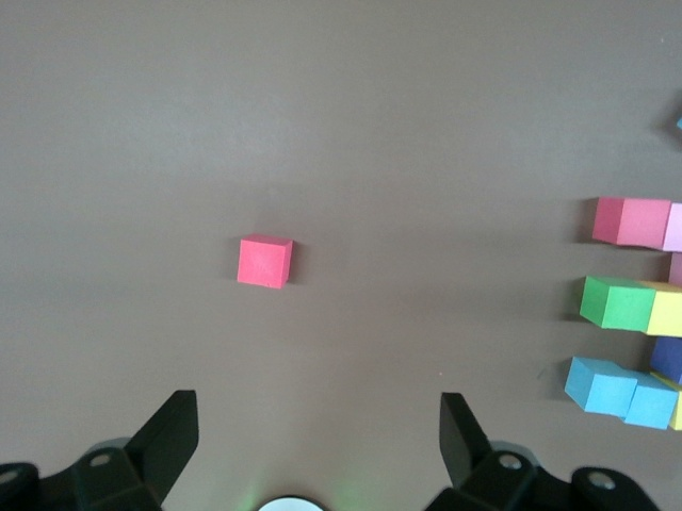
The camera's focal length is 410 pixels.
Operator: To grab the loose red block, do I steer left or right? Answer in JSON.
Robot: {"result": "left"}
Operator: How far ahead along the tool axis is the loose red block from the TCP? I need it in centimeters. Answer in JSON.
Robot: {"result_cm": 39.8}
